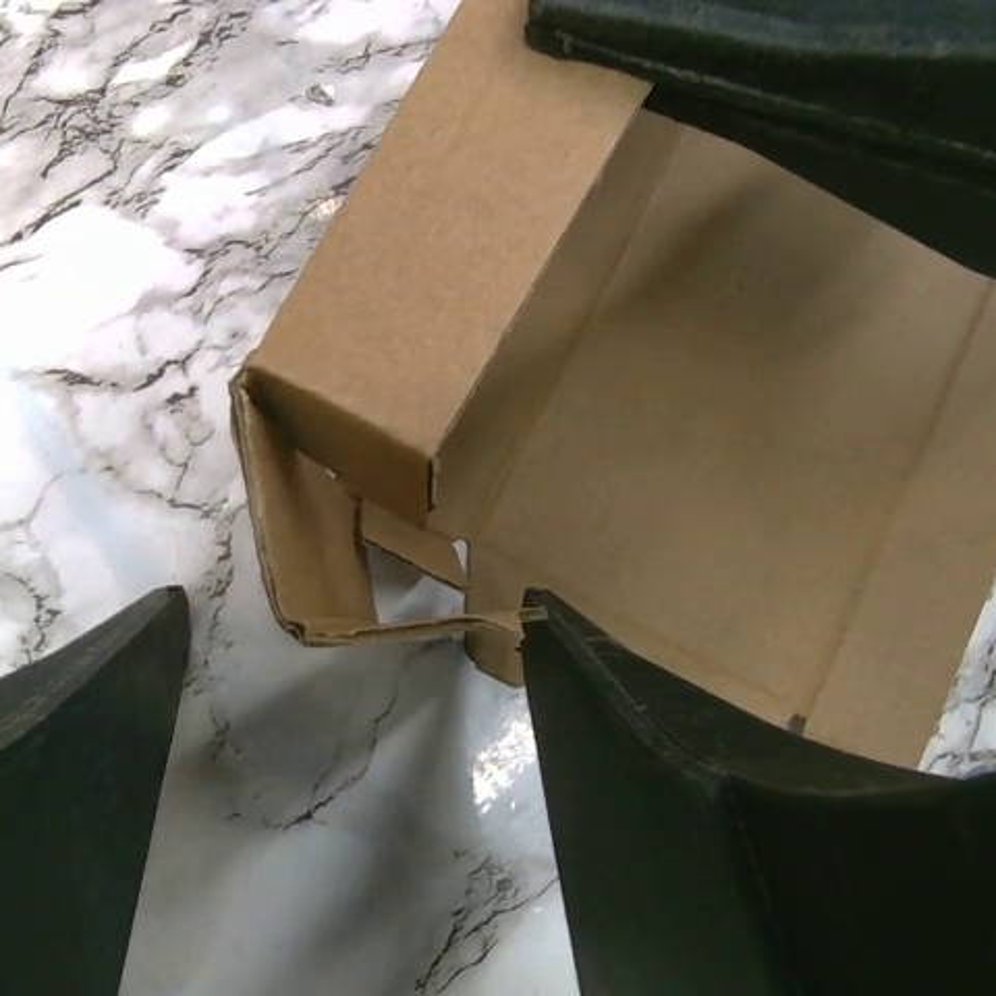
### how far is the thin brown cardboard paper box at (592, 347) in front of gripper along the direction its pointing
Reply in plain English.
The approach depth from the fingertips to the thin brown cardboard paper box is about 0.062 m.

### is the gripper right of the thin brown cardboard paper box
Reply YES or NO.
NO

